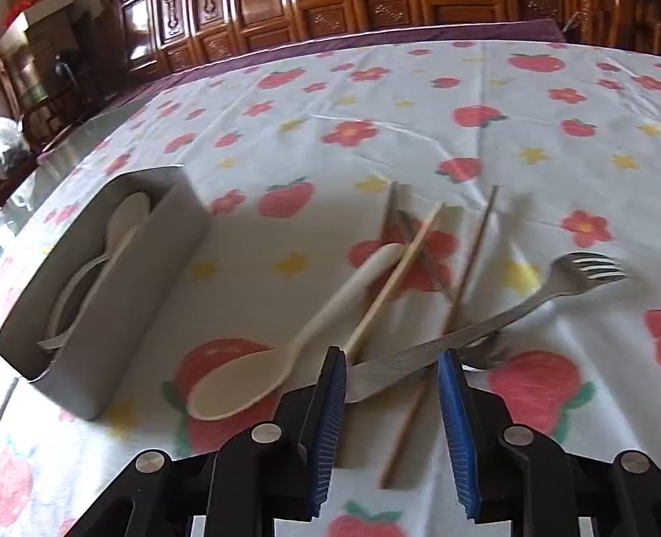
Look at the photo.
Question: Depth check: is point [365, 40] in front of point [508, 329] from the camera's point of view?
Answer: No

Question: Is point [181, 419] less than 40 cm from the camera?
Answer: Yes

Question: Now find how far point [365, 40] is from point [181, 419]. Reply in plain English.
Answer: The segment joining point [181, 419] and point [365, 40] has a length of 110.8 cm.

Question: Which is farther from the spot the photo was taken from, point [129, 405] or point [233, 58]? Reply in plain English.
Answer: Of point [129, 405] and point [233, 58], the camera is farther from point [233, 58].

